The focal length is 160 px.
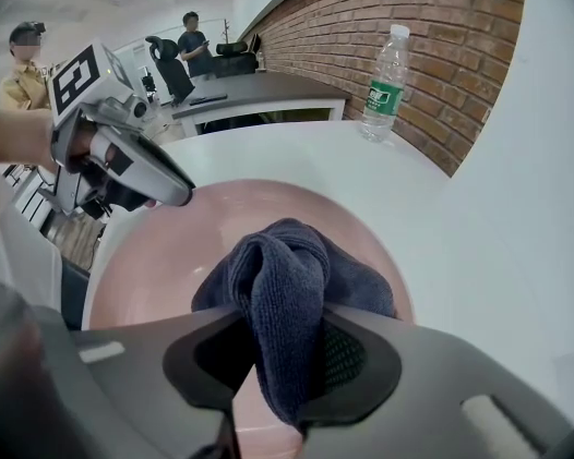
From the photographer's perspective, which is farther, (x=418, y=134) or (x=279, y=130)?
(x=418, y=134)

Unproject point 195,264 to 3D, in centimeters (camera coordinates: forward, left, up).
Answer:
(15.9, 9.5, -3.8)

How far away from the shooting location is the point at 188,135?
23.03 inches

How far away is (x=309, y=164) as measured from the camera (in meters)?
0.246

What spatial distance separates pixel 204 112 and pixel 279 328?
767 millimetres

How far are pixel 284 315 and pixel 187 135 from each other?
803 millimetres

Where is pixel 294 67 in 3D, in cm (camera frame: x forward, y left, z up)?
(102.4, -6.8, 136.7)

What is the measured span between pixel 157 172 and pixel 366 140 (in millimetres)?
371

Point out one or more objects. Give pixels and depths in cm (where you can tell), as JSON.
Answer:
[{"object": "office chair", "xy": [167, 65]}, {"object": "plate", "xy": [170, 245], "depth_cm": 15.3}, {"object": "brick wall", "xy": [450, 46]}, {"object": "cloth", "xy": [282, 286]}]

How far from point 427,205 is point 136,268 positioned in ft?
1.246

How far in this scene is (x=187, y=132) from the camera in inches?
22.46

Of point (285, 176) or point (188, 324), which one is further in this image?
point (285, 176)

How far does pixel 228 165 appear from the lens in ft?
0.789

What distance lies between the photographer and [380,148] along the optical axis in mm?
288

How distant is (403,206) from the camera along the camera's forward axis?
0.660 ft

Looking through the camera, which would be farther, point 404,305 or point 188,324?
point 404,305

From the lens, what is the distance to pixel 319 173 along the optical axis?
23.2cm

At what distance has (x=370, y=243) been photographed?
0.443 ft
